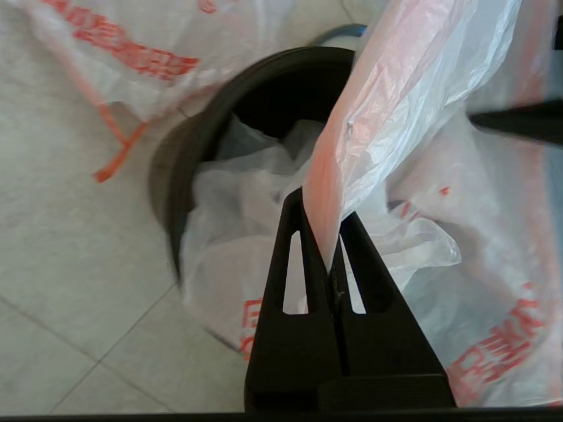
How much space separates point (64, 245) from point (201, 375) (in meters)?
0.272

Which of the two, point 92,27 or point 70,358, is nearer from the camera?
point 92,27

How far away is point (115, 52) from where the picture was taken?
0.377 m

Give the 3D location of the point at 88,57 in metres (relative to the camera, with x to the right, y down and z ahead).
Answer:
(-0.186, -0.148, 0.365)

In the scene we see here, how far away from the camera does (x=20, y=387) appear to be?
0.457m

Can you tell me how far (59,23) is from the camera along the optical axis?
0.350 meters

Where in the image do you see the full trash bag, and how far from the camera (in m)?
(141, 53), 0.389 m

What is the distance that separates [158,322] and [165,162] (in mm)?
222

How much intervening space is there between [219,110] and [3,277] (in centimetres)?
36.1

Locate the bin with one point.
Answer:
[180, 159]

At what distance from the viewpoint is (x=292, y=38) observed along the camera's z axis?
22.32 inches

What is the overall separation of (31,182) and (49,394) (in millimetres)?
268

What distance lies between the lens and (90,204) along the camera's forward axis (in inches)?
18.44

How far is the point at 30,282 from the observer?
44.9 centimetres

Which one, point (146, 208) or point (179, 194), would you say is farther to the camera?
point (146, 208)

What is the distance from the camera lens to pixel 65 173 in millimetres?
451

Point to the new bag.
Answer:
(404,117)

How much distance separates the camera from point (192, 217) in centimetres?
25.2

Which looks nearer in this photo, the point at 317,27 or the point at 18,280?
the point at 18,280

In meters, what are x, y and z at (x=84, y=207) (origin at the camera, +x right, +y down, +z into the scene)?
(-0.242, -0.005, 0.466)
